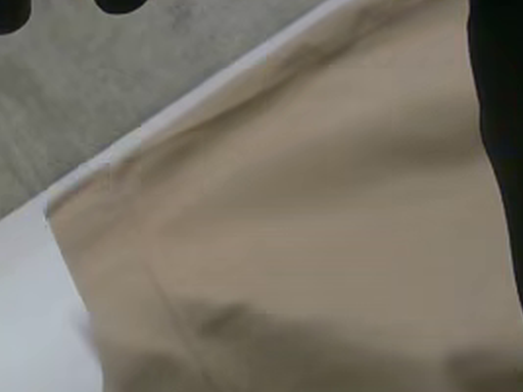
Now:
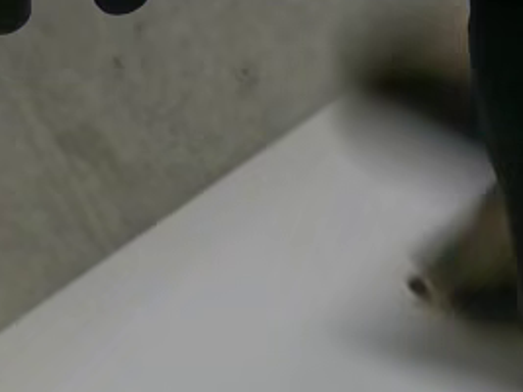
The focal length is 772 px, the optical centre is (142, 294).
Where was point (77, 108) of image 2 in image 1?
[0, 40]
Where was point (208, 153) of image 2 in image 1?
[139, 91]
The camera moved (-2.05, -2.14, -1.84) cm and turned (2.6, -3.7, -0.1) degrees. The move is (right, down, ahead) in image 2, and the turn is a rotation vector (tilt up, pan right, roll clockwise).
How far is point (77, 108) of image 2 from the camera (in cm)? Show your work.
In image 1: (0, 40)
Lens distortion: small
Without the rotation = (0, 40) rotated by (-2.6, 3.7, 0.1) degrees = (53, 80)
Shift in y = 80 - 108 = -28 px
Pixels from centre = 80 - 294 = -214 px
Depth = (focal length · move down - pixels from centre · move ahead) / shift = (772 · (-2.14) - (-214) · (-1.84)) / (-28) = (-1652.08 - 393.76) / (-28) = -2045.84 / (-28) = 73.1 cm
